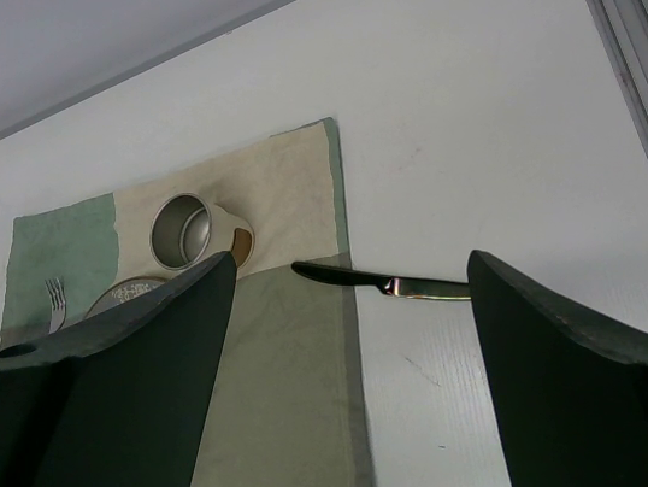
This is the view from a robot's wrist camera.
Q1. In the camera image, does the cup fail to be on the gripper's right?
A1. yes

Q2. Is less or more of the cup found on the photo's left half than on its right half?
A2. more

